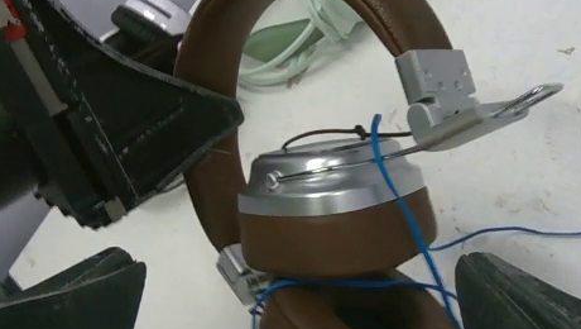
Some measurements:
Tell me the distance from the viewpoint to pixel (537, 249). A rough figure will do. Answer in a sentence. Pixel (537, 249) is at a depth of 35 centimetres.
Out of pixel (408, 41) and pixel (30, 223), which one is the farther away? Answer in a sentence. In this photo, of pixel (408, 41) and pixel (30, 223), the more distant one is pixel (30, 223).
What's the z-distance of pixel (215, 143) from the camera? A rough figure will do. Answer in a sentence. The camera's distance to pixel (215, 143) comes out to 27 centimetres.
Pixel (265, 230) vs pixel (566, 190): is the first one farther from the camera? no
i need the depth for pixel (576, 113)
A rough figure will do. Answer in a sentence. Looking through the camera, pixel (576, 113) is about 38 centimetres away.
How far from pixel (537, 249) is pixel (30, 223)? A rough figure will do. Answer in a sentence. Pixel (537, 249) lies at a distance from pixel (30, 223) of about 58 centimetres.
